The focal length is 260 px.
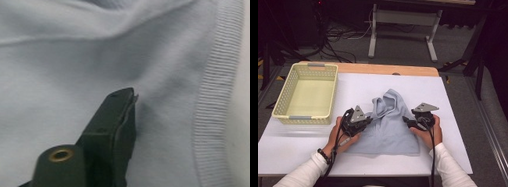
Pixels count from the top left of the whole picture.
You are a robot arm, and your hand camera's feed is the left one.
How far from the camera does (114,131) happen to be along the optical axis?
73 millimetres

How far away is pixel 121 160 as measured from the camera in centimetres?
7.9

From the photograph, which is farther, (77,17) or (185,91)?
(77,17)

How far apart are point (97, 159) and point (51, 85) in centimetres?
7.6

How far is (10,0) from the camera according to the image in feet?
0.532

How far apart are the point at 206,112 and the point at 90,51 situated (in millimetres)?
77

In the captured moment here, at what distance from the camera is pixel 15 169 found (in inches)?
4.25

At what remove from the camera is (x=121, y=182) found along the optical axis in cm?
7.8

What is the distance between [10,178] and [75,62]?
66 mm

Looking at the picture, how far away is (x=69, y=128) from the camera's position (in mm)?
122

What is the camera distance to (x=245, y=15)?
0.554 ft

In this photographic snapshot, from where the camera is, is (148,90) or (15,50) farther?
(15,50)

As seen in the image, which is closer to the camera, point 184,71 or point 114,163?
point 114,163

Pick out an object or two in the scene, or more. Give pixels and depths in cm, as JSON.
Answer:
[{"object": "ribbed hem", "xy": [216, 114], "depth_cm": 9.9}]

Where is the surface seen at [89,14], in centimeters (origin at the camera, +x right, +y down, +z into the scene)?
(-2.2, -5.1, 17.2)

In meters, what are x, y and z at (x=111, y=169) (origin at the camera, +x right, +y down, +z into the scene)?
(-0.003, 0.021, 0.072)

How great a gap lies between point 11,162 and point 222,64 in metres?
0.093

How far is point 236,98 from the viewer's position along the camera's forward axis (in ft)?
0.441
